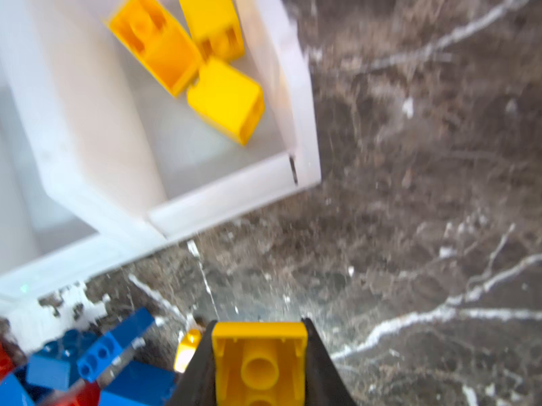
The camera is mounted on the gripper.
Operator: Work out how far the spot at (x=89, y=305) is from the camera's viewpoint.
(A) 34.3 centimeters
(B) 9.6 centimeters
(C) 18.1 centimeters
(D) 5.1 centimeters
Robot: C
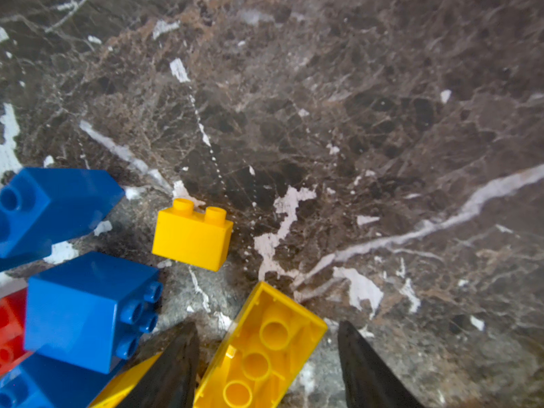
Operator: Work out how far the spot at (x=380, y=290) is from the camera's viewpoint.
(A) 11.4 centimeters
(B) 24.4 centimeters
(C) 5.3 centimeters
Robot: A
